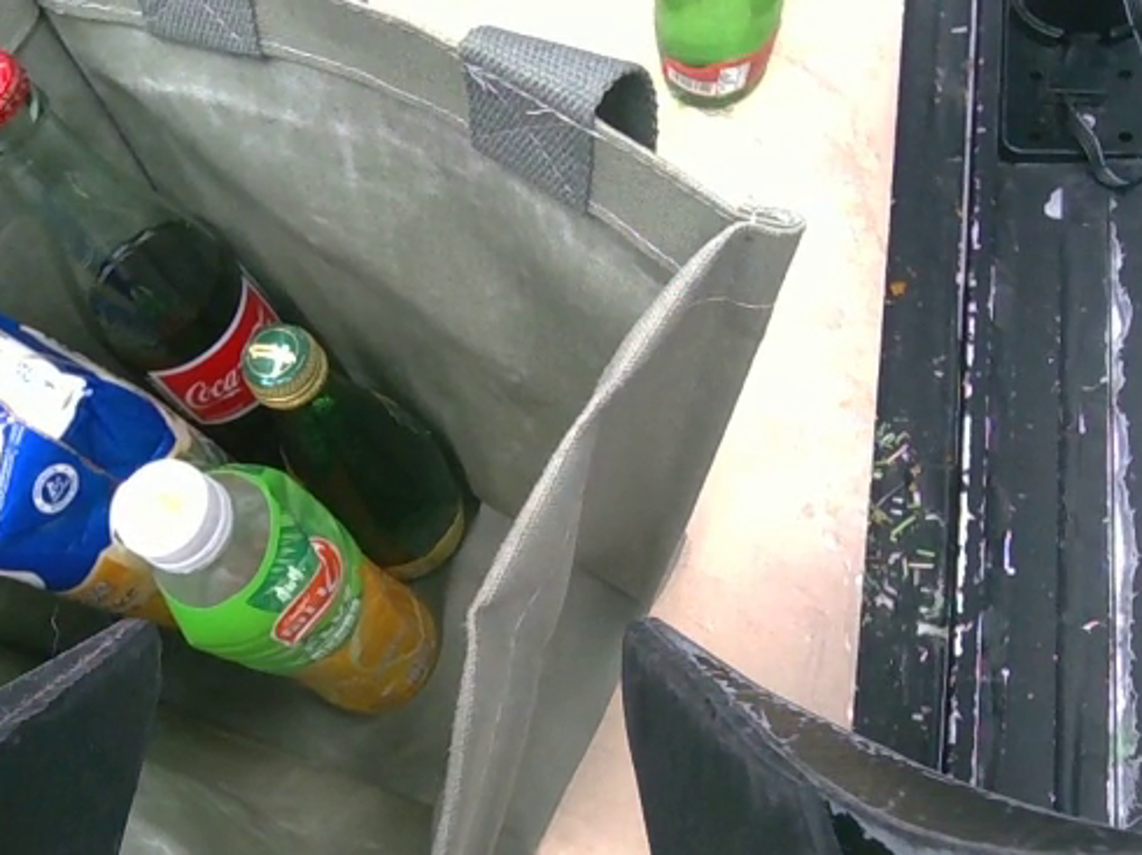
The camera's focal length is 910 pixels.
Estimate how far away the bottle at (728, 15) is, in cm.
48.8
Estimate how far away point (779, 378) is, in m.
0.464
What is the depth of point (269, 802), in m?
0.348
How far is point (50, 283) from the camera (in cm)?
31.4
